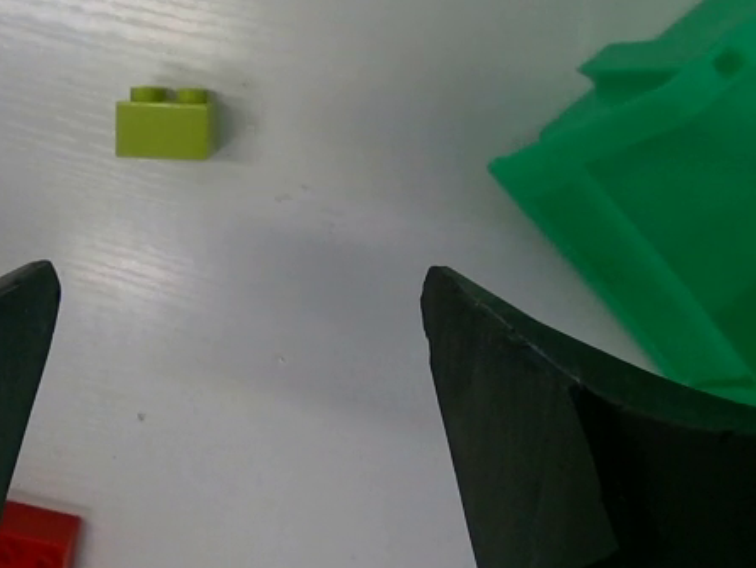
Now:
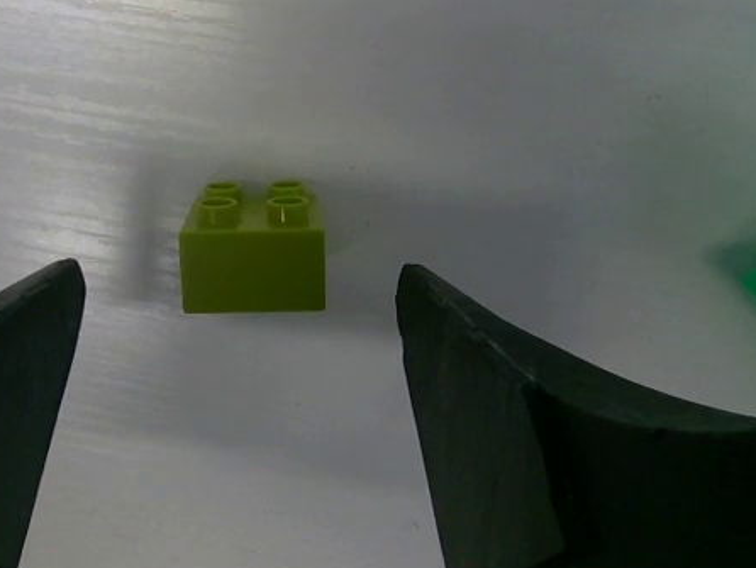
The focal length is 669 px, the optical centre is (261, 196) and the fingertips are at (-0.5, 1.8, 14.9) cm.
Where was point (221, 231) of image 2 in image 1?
[145, 102]
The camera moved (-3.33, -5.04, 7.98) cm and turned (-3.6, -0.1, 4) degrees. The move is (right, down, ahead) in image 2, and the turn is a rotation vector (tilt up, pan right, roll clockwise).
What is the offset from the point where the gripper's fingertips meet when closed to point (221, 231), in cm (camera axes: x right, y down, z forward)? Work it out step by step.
In image 1: (145, 102)
Lens distortion: small
Without the rotation = (145, 102) rotated by (3.6, 0.1, -4) degrees = (137, 67)
Disparity in y = 67 - 231 = -164 px
Pixels from centre = 67 - 196 = -129 px
Depth = (focal length · move down - pixels from centre · move ahead) / disparity = (669 · (-5.04) - (-129) · 7.98) / (-164) = (-3371.76 - (-1029.42)) / (-164) = -2342.34 / (-164) = 14.3 cm
Right of the camera = (x - centre x) · depth / focal length = (221 - 261) · 14.3 / 669 = -0.9 cm
Down from the camera = (y - centre y) · depth / focal length = (231 - 196) · 14.3 / 669 = 0.7 cm
Offset = (right, down, depth) - fingertips = (-0.9, 0.7, 14.3) - (-0.5, 1.8, 14.9) = (-0.4, -1.1, -0.6) cm
Is that point where the fingertips would close? maybe
